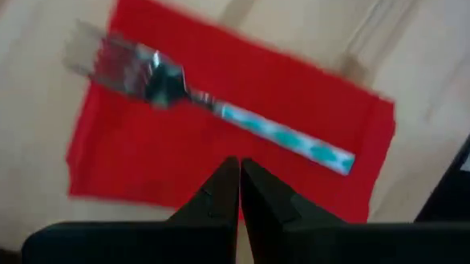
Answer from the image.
As the wrist camera sees it, which direction, right or left, brings the gripper toward contact with the turquoise-and-white striped handle? Answer: Right
To back off from the turquoise-and-white striped handle, should the gripper head left or right in the camera's view? Answer: Left
